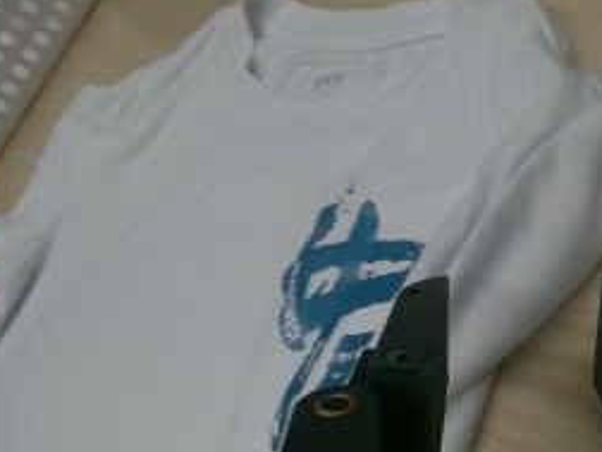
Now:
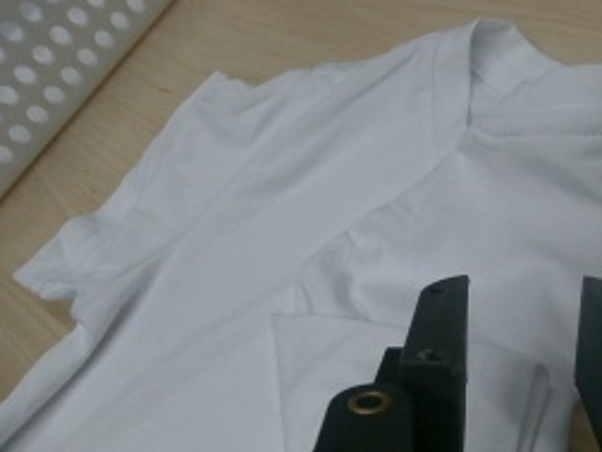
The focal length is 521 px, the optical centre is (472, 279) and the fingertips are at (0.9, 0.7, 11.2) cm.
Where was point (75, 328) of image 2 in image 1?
out of view
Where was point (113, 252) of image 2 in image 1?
[18, 232]
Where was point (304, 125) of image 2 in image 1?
[146, 105]
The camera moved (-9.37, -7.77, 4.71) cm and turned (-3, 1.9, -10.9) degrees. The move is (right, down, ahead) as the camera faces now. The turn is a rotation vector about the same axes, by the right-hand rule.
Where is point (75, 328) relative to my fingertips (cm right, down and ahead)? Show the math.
In image 1: out of view, so can't triangulate
Depth by eye: about 22.7 cm
Right of the camera: about -17.5 cm
Down from the camera: about 2.2 cm
From the fingertips = (right, down, depth) - fingertips = (-17.5, 2.2, 22.7) - (0.9, 0.7, 11.2) = (-18.4, 1.5, 11.5) cm
Between the fingers? no
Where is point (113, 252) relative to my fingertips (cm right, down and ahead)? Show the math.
In image 1: (18, 232)
Lens distortion: small
Without the rotation = (18, 232) rotated by (3, -1.9, 10.9) degrees = (2, 112)
Shift in y = 112 - 252 = -140 px
Pixels from centre = 112 - 279 = -167 px
Depth = (focal length * move down - pixels from centre * move ahead) / shift = (521 * (-7.77) - (-167) * 4.71) / (-140) = (-4048.17 - (-786.57)) / (-140) = -3261.6 / (-140) = 23.3 cm
Right of the camera = (x - centre x) * depth / focal length = (113 - 472) * 23.3 / 521 = -16.1 cm
Down from the camera = (y - centre y) * depth / focal length = (252 - 279) * 23.3 / 521 = -1.2 cm
From the fingertips = (right, down, depth) - fingertips = (-16.1, -1.2, 23.3) - (0.9, 0.7, 11.2) = (-17.0, -1.9, 12.1) cm
Between the fingers? no
